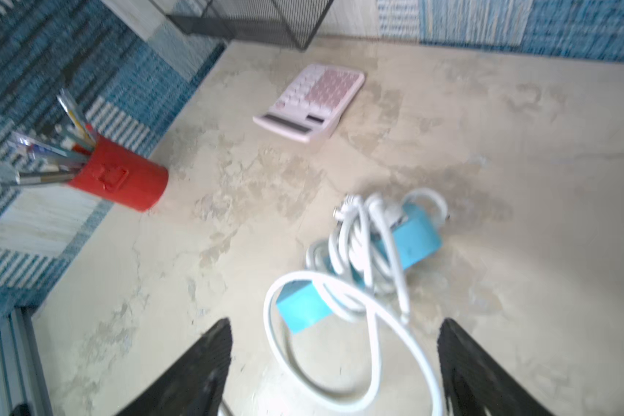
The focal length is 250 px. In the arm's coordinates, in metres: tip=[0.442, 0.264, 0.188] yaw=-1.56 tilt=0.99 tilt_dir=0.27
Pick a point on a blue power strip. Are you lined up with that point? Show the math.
Blue power strip: pixel (301, 307)
Spot straight below the gripper: (401, 333)
Offset right in the image ≈ -0.077 m
Offset up in the image ≈ 0.019 m
Image right, in the arm's axes = (cos(yaw), sin(yaw)) = (cos(-1.56), sin(-1.56)) = (0.011, -1.000)
Image up, in the arm's axes = (-sin(yaw), cos(yaw)) = (1.000, 0.011)
Move = offset right * image right + offset up * image up = -0.077 * (0.011, -1.000) + 0.019 * (1.000, 0.011) = (0.018, 0.077) m
New position = tip + move = (0.442, 0.264) + (0.018, 0.077) = (0.460, 0.341) m
Length of the move = sqrt(0.018^2 + 0.077^2) = 0.079 m
Lined up (within 0.02 m)? 0.079 >= 0.02, so no
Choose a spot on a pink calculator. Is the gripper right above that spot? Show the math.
Pink calculator: pixel (304, 115)
Spot straight below the gripper: (401, 333)
Offset right in the image ≈ -0.105 m
Offset up in the image ≈ 0.263 m
Image right, in the arm's axes = (cos(yaw), sin(yaw)) = (cos(-1.56), sin(-1.56)) = (0.011, -1.000)
Image up, in the arm's axes = (-sin(yaw), cos(yaw)) = (1.000, 0.011)
Move = offset right * image right + offset up * image up = -0.105 * (0.011, -1.000) + 0.263 * (1.000, 0.011) = (0.262, 0.108) m
New position = tip + move = (0.442, 0.264) + (0.262, 0.108) = (0.704, 0.372) m
Length of the move = sqrt(0.262^2 + 0.108^2) = 0.283 m
Lined up (within 0.02 m)? 0.283 >= 0.02, so no
